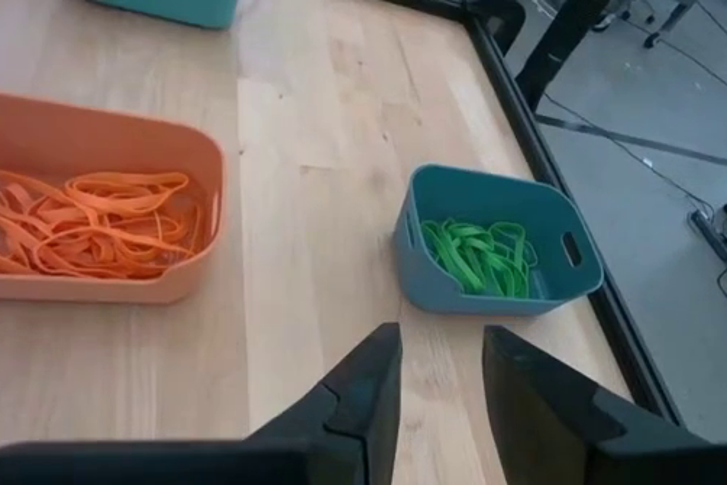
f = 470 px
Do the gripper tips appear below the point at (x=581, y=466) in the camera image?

No.

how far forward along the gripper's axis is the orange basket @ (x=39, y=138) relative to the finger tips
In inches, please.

Roughly 7.1 in.

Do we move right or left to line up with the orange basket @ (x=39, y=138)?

Should be left.

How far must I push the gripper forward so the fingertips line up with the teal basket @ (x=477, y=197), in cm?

The teal basket @ (x=477, y=197) is 28.5 cm ahead.

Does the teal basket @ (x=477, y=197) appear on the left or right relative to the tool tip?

Right for the teal basket @ (x=477, y=197).

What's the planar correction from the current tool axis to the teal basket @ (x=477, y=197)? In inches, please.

The gripper should go 2.0 in right and 1.2 in down.

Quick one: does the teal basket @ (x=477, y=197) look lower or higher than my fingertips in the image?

In the image, the teal basket @ (x=477, y=197) appears higher than the fingertips.

